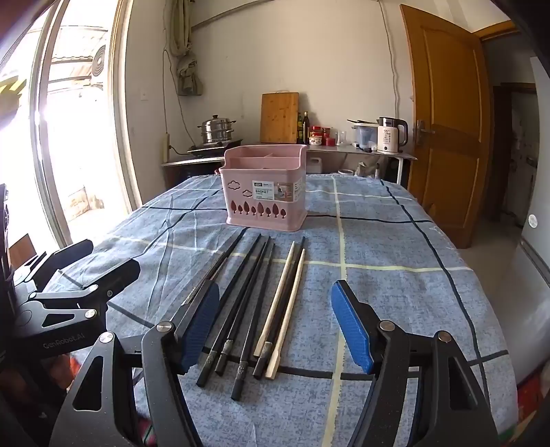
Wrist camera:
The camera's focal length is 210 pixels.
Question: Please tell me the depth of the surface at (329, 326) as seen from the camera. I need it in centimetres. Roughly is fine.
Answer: 19 cm

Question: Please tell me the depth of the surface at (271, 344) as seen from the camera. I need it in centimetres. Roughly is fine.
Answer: 18 cm

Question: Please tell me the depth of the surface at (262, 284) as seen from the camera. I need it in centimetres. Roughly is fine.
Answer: 25 cm

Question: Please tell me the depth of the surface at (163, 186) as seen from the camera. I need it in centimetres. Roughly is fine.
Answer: 152 cm

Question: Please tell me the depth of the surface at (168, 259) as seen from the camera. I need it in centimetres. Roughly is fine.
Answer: 31 cm

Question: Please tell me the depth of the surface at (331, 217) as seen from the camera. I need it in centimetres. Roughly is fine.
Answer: 41 cm

